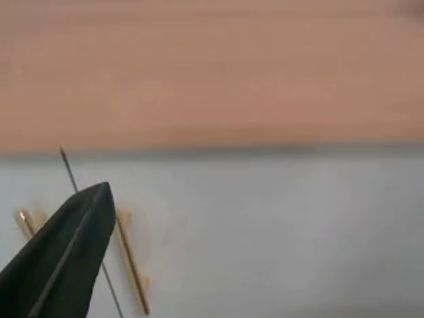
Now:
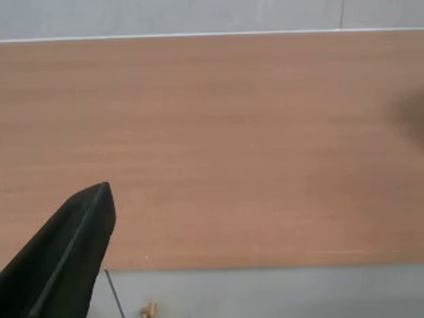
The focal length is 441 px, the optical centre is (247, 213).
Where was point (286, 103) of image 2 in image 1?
[288, 3]
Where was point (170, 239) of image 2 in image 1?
[144, 117]
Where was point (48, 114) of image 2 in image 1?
[12, 18]
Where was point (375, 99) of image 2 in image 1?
out of view
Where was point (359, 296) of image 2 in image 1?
[382, 194]
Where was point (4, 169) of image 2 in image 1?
out of view
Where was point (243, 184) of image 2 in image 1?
[238, 68]
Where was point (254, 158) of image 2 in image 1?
[251, 46]
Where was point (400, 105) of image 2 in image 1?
[421, 3]
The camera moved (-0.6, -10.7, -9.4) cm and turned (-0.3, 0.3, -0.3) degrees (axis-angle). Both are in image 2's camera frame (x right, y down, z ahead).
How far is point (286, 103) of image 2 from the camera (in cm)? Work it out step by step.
Match in image 1: (288, 3)
Lens distortion: small
Without the rotation = (288, 3) rotated by (0.3, -0.3, 0.3) degrees = (287, 0)
Disparity in y = 0 - 103 = -103 px
Pixels from centre = 0 - 213 = -213 px
Depth = (focal length * move down - pixels from centre * move ahead) / disparity = (441 * (-10.7) - (-213) * (-9.4)) / (-103) = (-4718.7 - 2002.2) / (-103) = -6720.9 / (-103) = 65.3 cm
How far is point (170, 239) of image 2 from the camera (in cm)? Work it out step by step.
Match in image 1: (144, 117)
Lens distortion: small
Without the rotation = (144, 117) rotated by (0.3, -0.3, 0.3) degrees = (142, 114)
Disparity in y = 114 - 239 = -125 px
Pixels from centre = 114 - 213 = -99 px
Depth = (focal length * move down - pixels from centre * move ahead) / disparity = (441 * (-10.7) - (-99) * (-9.4)) / (-125) = (-4718.7 - 930.6) / (-125) = -5649.3 / (-125) = 45.2 cm
